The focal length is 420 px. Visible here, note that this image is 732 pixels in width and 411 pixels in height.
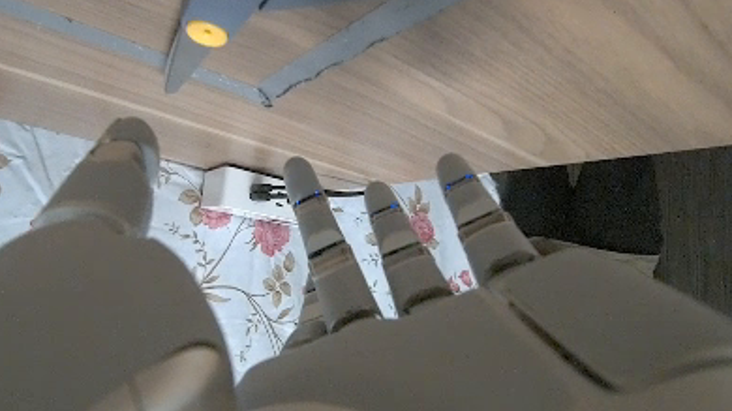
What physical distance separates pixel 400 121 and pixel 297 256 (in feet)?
1.142

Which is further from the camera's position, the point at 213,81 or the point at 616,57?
the point at 213,81

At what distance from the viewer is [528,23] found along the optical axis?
0.559 ft

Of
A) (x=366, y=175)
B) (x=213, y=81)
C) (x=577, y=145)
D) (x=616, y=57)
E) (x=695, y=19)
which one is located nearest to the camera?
(x=695, y=19)

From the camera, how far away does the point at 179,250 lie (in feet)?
1.548

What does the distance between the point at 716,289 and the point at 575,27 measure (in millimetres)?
1374

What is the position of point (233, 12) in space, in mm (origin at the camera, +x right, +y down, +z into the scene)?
(-48, -63, 145)

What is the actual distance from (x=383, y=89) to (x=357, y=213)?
1.320ft

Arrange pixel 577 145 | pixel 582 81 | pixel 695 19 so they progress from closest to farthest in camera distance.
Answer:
pixel 695 19
pixel 582 81
pixel 577 145

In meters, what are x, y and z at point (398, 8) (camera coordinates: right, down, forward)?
(0.011, -0.068, 0.164)

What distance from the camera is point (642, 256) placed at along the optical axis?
3.895ft

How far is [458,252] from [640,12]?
1.865 ft

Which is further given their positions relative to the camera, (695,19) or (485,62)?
(485,62)

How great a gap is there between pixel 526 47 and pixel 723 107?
10.9cm

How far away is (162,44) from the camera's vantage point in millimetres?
200

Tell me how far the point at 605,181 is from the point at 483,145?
3.478ft

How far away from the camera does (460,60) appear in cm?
20.0

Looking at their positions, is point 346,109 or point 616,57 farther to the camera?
point 346,109

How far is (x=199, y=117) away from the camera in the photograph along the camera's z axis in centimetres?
30.6

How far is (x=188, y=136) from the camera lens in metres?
0.362

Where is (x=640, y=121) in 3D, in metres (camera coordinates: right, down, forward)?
(0.141, -0.040, 0.251)

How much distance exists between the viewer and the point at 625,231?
119.1 cm

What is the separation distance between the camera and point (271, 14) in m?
0.171
